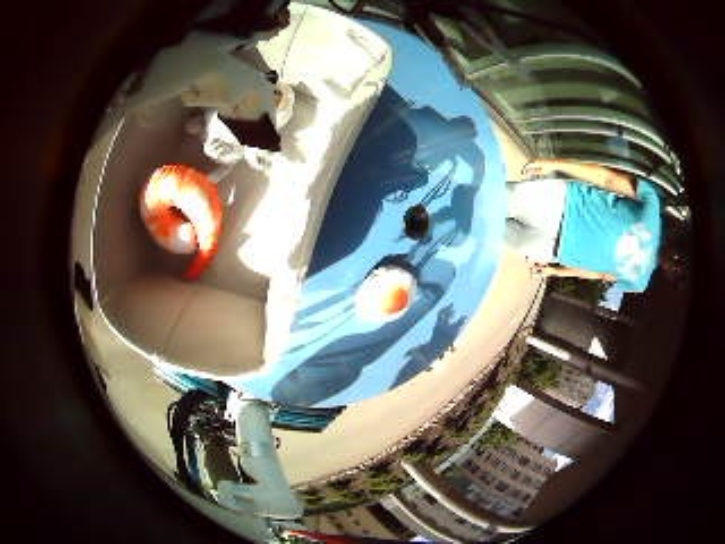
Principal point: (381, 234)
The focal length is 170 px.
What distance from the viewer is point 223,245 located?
0.18m

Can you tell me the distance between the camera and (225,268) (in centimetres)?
19.0

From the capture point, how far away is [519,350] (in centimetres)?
456.7

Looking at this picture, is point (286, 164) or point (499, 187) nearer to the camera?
point (286, 164)

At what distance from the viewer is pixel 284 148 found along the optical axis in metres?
0.19

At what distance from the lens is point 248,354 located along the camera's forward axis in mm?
116

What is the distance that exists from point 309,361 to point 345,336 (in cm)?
9.5

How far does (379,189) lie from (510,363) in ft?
24.33

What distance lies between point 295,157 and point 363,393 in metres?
0.58

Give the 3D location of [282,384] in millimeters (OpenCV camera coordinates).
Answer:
(-210, 290, 274)

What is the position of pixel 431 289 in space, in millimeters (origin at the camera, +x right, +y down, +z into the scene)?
(139, 104, 438)

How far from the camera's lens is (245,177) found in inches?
7.11

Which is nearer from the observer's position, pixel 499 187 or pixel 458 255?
pixel 458 255

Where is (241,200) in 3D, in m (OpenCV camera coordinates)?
(-0.186, -0.067, 0.186)

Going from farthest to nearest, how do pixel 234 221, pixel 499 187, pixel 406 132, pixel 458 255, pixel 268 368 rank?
pixel 499 187, pixel 458 255, pixel 406 132, pixel 234 221, pixel 268 368

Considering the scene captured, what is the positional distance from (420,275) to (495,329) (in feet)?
12.51

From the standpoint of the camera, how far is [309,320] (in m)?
0.28

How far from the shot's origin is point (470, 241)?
49.0 cm

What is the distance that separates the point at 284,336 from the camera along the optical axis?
0.11m

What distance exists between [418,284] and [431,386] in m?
2.83

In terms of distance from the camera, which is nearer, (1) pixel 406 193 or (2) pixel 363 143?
(2) pixel 363 143

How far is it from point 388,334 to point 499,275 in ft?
9.06

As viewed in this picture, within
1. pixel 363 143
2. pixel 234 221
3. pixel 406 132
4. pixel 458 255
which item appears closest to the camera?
pixel 234 221
